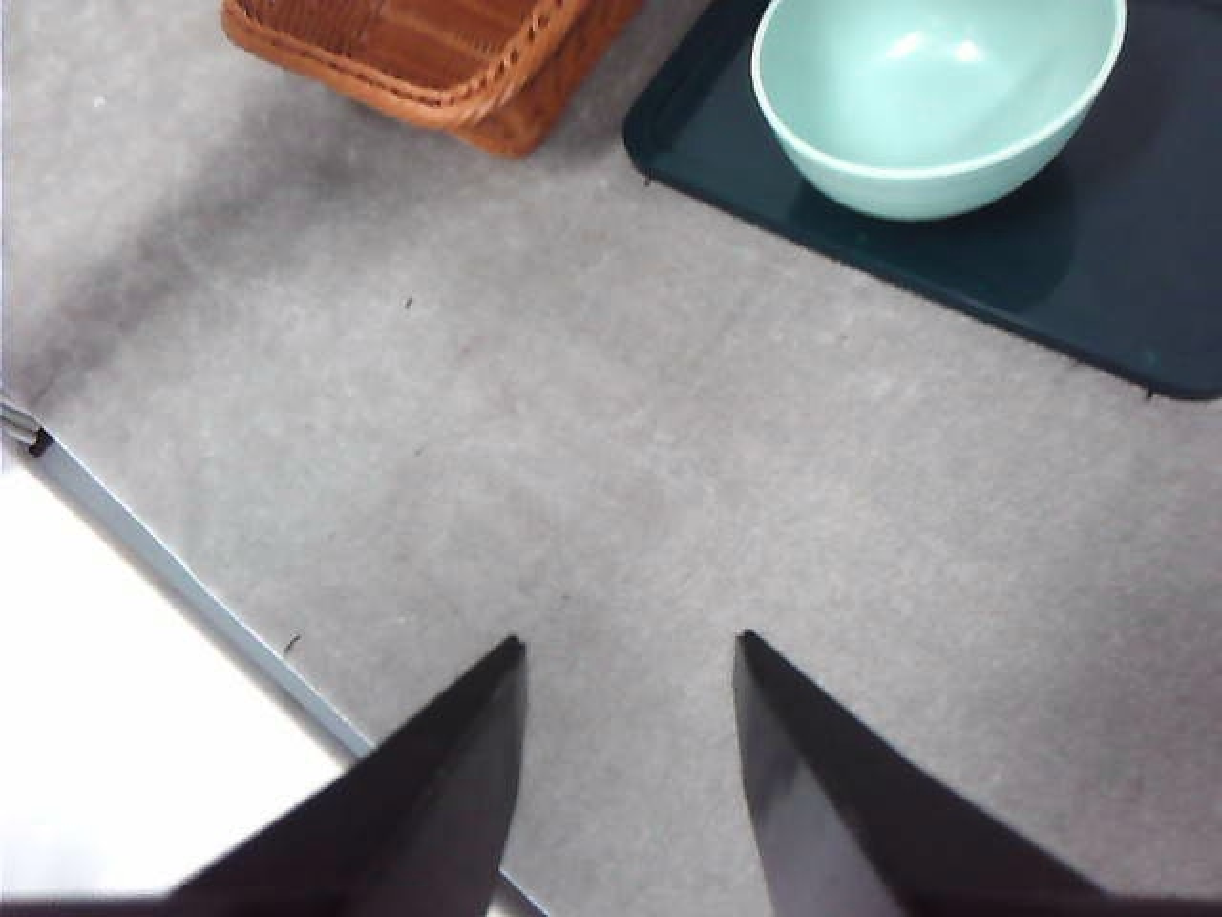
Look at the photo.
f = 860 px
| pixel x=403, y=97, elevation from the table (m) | 0.062 |
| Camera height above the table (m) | 0.297 |
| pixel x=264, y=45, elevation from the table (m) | 0.057 |
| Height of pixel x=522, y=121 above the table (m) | 0.024 |
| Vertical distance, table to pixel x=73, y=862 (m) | 0.000 |
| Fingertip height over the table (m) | 0.177 |
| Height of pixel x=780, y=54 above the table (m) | 0.048 |
